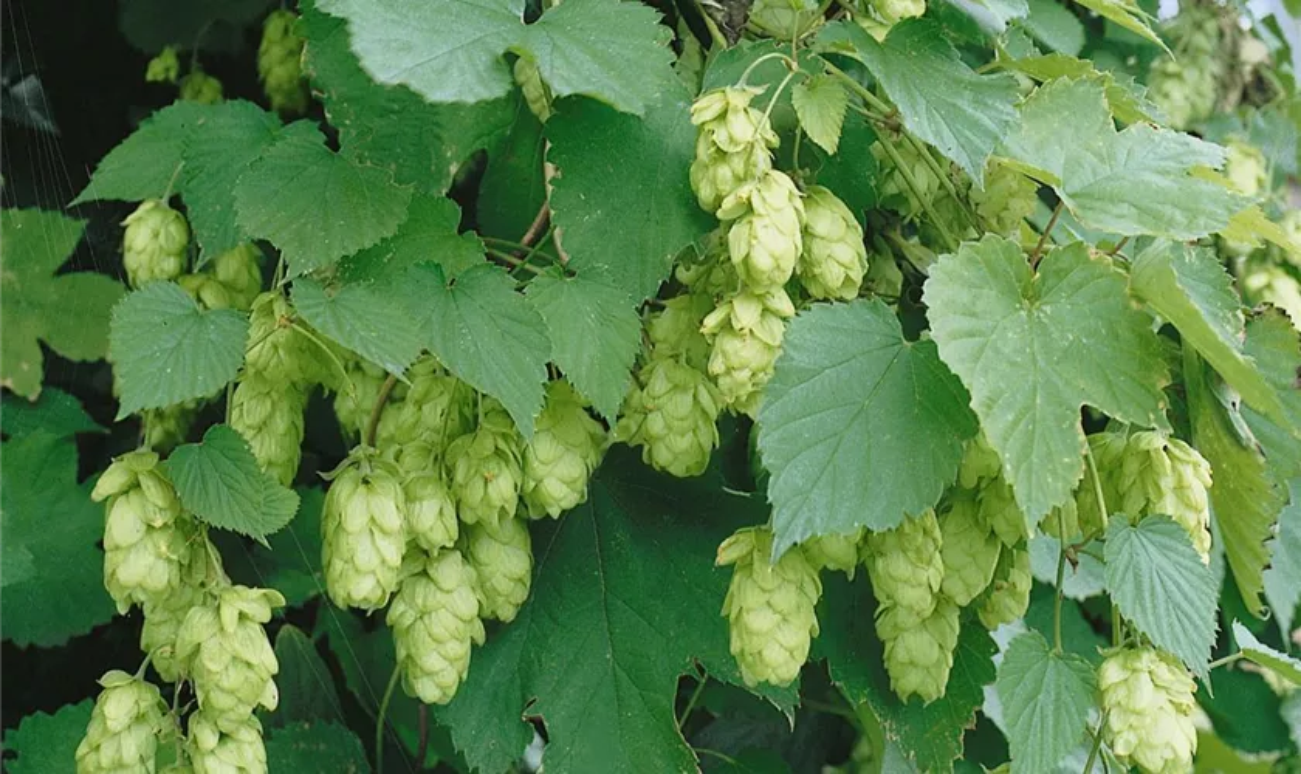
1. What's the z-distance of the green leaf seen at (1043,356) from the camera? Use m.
0.576 meters
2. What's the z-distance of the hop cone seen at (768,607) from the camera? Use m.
0.608 meters
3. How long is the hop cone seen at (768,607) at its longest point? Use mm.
49 millimeters
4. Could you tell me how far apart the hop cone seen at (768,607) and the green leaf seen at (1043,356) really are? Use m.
0.115 meters
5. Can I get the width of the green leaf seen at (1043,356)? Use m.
0.075 meters
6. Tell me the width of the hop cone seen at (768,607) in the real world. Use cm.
3.1 centimeters
